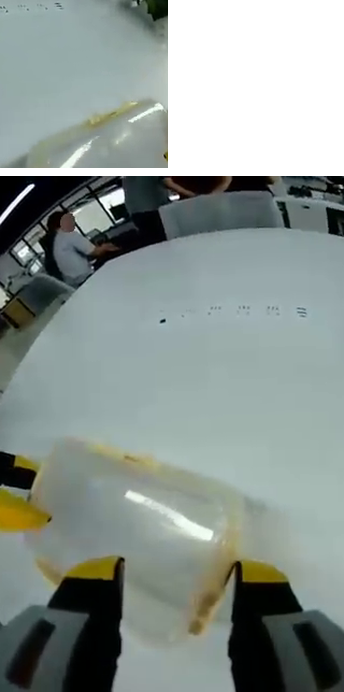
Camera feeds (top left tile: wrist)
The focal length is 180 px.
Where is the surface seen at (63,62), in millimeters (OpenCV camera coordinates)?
(-30, -34, 275)

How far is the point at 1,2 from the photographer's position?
300mm

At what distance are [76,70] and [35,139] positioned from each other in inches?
5.00

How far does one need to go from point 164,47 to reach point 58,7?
0.348m

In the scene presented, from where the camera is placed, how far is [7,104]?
195 mm

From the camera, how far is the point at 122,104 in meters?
0.282

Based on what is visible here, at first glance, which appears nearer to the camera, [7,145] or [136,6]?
[7,145]

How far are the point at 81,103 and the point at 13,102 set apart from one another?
0.091m

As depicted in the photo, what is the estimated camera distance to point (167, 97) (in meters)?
0.367

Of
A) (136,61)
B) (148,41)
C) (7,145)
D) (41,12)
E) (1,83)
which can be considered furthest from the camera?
(148,41)

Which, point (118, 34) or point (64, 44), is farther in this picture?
point (118, 34)

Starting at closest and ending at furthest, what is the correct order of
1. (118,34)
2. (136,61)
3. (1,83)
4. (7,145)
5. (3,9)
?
(7,145) → (1,83) → (3,9) → (136,61) → (118,34)

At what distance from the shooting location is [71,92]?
0.248m

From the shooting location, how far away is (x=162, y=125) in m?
0.178

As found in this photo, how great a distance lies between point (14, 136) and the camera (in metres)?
0.177

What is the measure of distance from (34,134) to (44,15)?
0.762ft

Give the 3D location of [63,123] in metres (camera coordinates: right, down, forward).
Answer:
(-0.024, 0.047, 0.214)

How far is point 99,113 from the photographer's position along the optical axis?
24.8 centimetres

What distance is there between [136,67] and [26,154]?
28.0 centimetres

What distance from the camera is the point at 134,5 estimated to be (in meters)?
0.632

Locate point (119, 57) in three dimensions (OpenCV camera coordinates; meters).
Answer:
(0.069, -0.053, 0.354)

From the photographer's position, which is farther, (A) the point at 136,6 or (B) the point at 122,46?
(A) the point at 136,6

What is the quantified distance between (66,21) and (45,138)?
0.241 m
